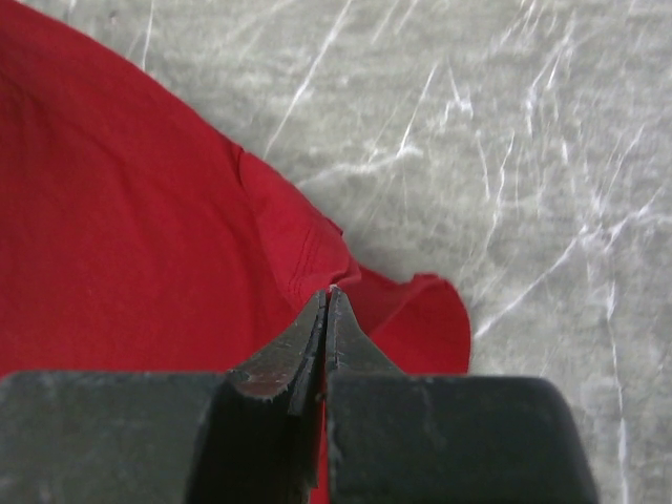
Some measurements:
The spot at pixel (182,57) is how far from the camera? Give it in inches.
about 17 inches
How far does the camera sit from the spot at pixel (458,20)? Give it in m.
about 0.41 metres
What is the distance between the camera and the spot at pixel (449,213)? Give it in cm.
about 37 centimetres
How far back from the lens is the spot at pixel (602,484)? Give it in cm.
about 32 centimetres
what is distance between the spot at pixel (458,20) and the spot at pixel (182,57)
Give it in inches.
about 11 inches
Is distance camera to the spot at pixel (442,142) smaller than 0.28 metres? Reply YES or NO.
NO
